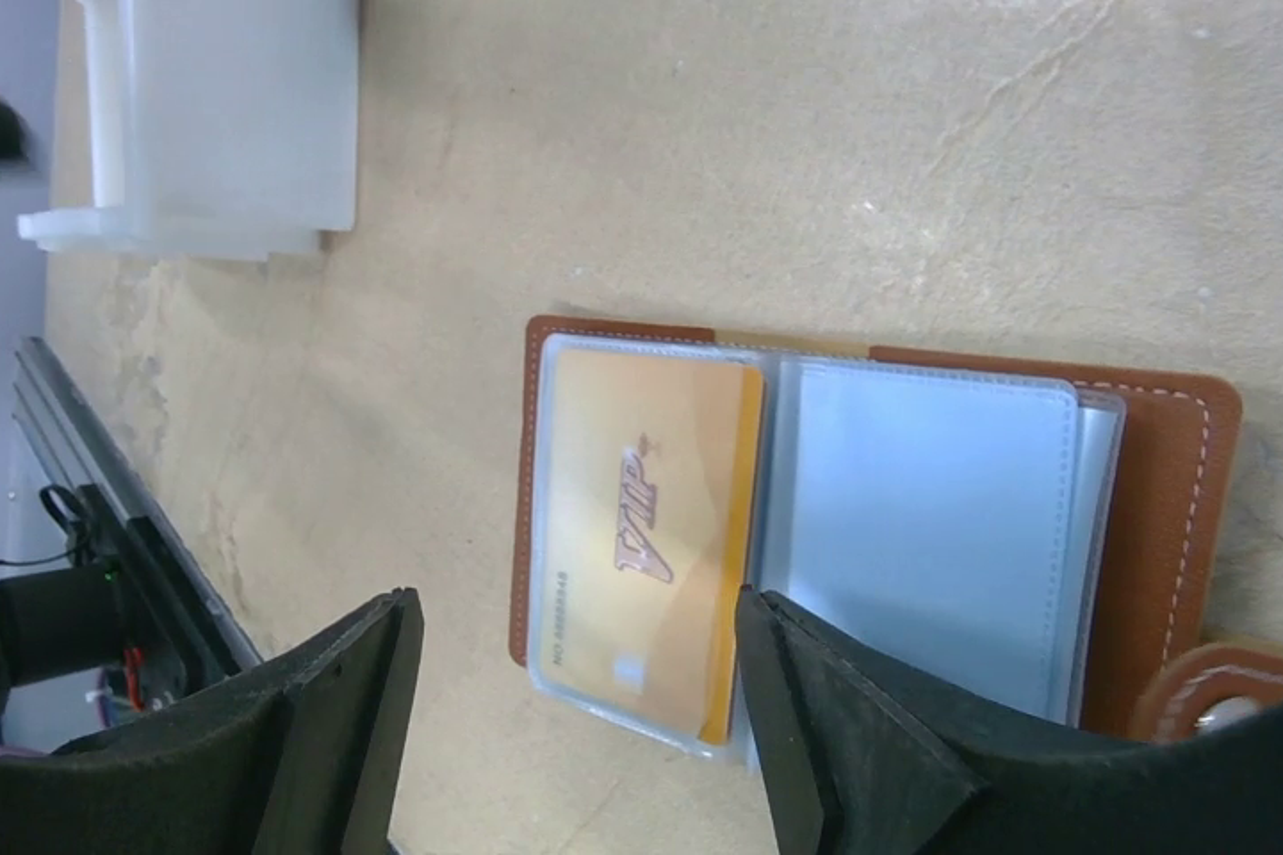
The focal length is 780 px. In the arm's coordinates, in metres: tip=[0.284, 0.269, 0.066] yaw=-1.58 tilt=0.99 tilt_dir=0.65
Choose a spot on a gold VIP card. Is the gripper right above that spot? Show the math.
Gold VIP card: at (645, 453)
Where the gripper would land: (681, 546)
Offset right in the image ~ -0.009 m
Offset up in the image ~ 0.020 m
Image right, in the arm's axes = (cos(yaw), sin(yaw)) = (cos(-1.58), sin(-1.58)) = (-0.009, -1.000)
Image up, in the arm's axes = (-sin(yaw), cos(yaw)) = (1.000, -0.009)
Move = offset right * image right + offset up * image up = -0.009 * (-0.009, -1.000) + 0.020 * (1.000, -0.009) = (0.020, 0.009) m
Target = tip + move = (0.284, 0.269) + (0.020, 0.009) = (0.304, 0.278) m
Length of the move = sqrt(0.020**2 + 0.009**2) = 0.022 m
Lined up (within 0.02 m)? 0.022 >= 0.02, so no
